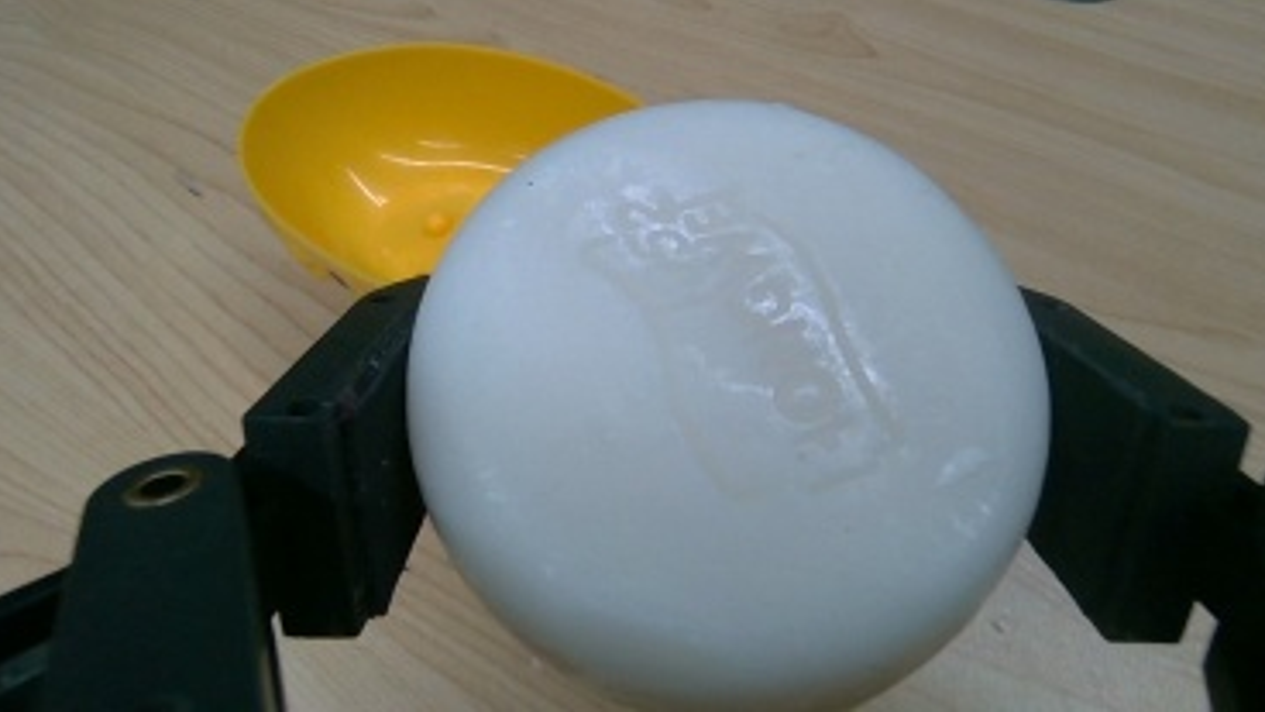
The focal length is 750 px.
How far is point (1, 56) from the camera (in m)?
0.31
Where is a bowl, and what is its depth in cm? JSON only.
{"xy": [386, 135], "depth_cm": 20.8}
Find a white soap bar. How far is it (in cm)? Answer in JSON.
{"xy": [730, 386], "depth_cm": 6.1}
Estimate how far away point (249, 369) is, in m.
0.21
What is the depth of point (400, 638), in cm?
16.9
